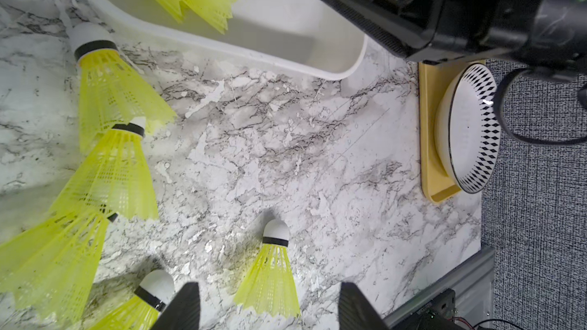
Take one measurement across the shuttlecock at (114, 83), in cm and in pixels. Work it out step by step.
Real size ≈ 6.4 cm
Edge pixels: (98, 25), (125, 123)
Size in the image = sqrt((125 - 98)^2 + (123 - 25)^2) = 102 px
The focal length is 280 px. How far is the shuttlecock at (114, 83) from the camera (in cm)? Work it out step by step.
Depth = focal length * real size / size in the image = 280 * 6.4 / 102 = 17.6 cm
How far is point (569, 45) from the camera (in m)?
0.113
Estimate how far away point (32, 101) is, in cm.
18.3
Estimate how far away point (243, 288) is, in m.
0.257
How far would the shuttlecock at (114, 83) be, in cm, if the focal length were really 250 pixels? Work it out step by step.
Depth = focal length * real size / size in the image = 250 * 6.4 / 102 = 15.7 cm
